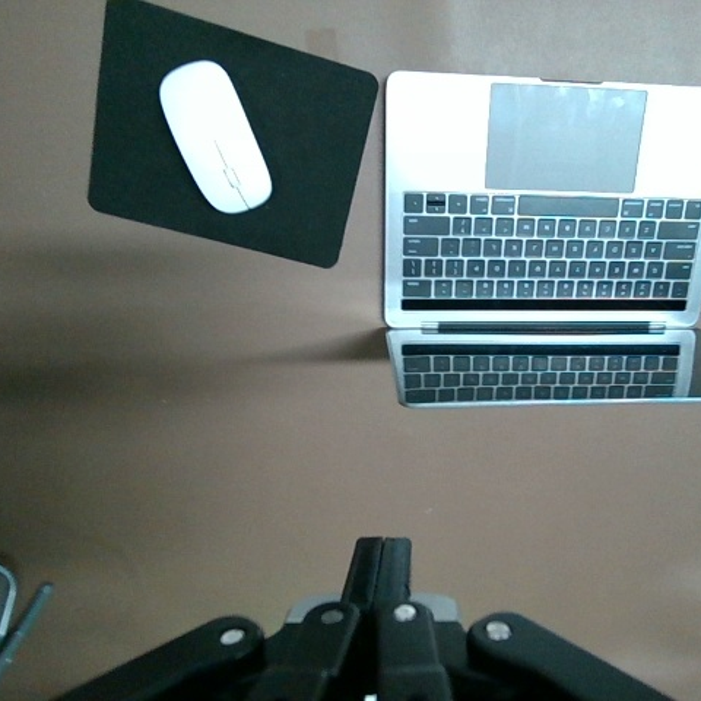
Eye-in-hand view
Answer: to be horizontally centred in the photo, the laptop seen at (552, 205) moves left.
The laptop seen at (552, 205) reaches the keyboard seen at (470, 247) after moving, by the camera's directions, 0.071 m left, 0.036 m down and 0.005 m forward.
